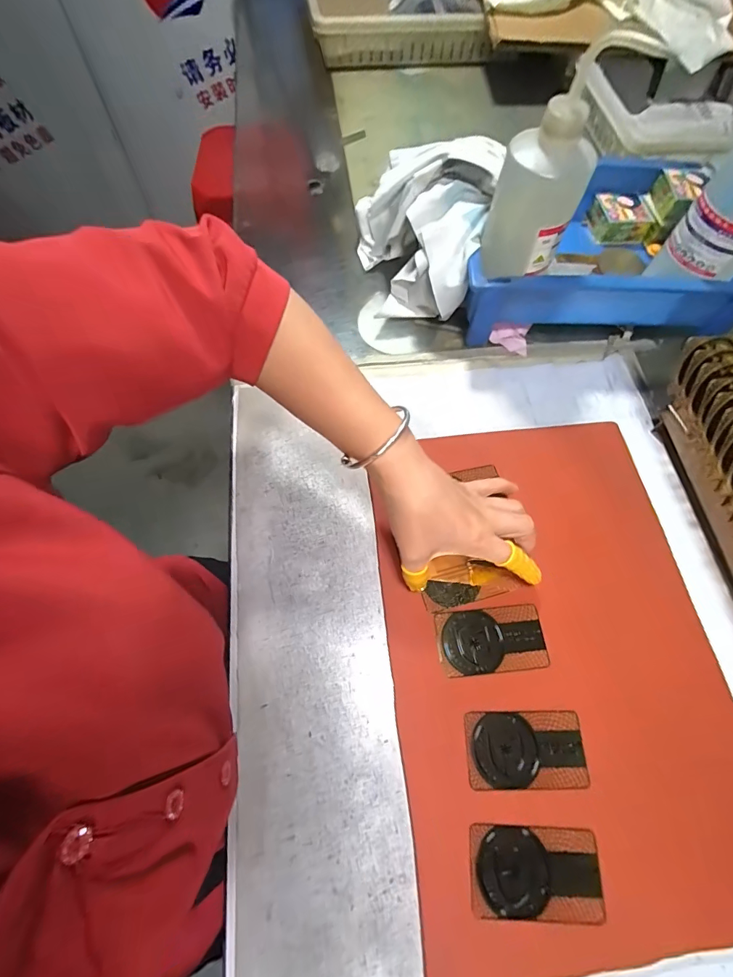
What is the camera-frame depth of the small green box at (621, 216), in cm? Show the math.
Opposite edges: (586, 218), (656, 218)
Real size across the line of sight ~ 8.2 cm
Apparent size = 656 - 586 = 70 px
Focal length ~ 410 px
Depth = focal length * real size / apparent size = 410 * 8.2 / 70 = 48.0 cm
